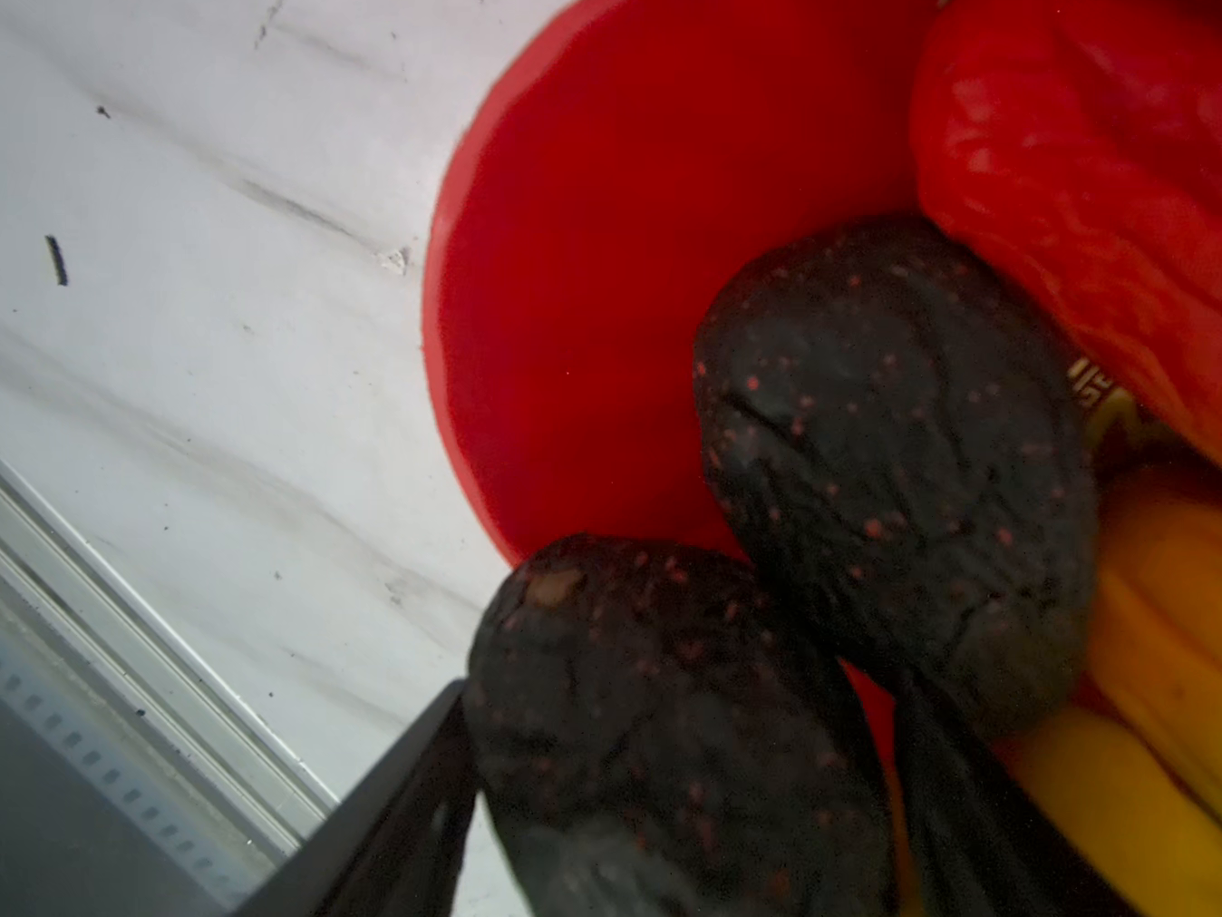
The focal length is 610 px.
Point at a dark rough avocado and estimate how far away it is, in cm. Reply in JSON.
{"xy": [894, 428], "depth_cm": 7.2}
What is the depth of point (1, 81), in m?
0.148
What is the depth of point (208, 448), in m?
0.177
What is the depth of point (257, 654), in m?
0.208
